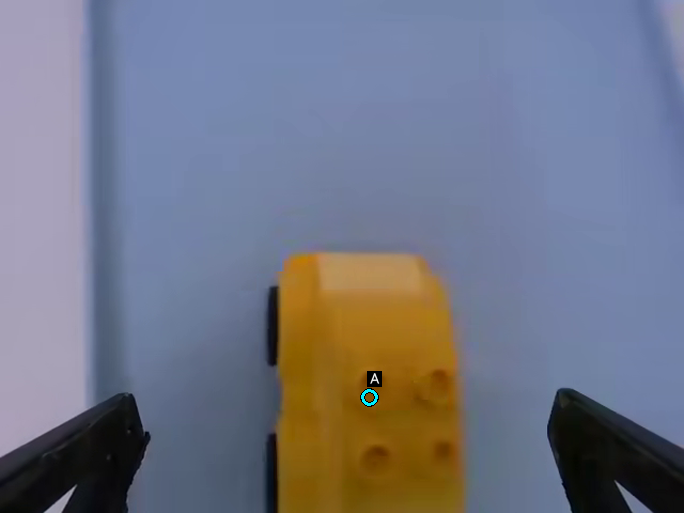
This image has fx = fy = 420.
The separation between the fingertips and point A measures 2 centimeters.
